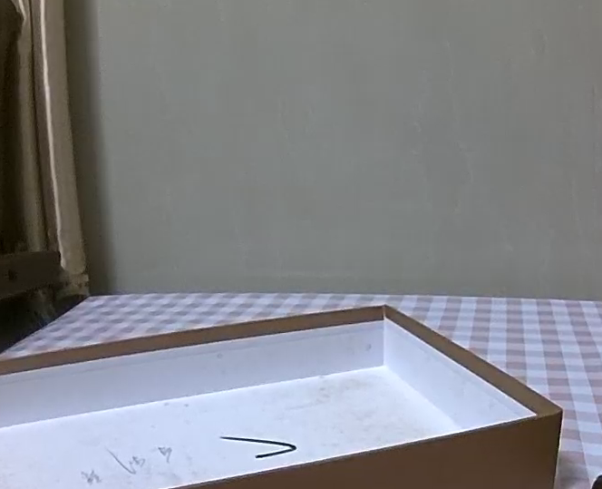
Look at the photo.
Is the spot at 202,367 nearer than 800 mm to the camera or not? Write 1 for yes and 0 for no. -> 1
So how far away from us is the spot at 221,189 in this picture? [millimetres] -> Depth: 779 mm.
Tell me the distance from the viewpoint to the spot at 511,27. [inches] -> About 25.9 in.
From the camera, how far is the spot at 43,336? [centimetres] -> The camera is 64.3 cm from the spot at 43,336.
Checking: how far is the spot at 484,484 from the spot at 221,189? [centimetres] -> I get 56.1 cm.
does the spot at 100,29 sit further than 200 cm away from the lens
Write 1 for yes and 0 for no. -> 0
